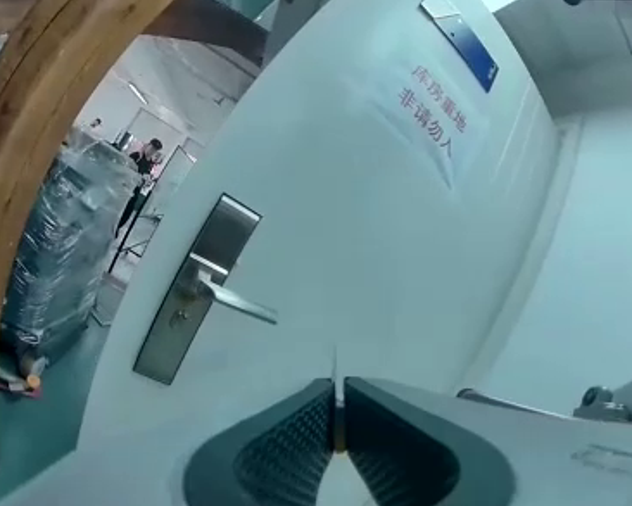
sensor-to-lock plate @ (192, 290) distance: 15.1 inches.
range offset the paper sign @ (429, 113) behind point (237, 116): 4.7 inches.
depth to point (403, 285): 21.1 inches.
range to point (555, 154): 28.2 inches.
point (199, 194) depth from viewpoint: 14.6 inches.
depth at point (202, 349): 16.0 inches.
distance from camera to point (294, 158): 16.2 inches.
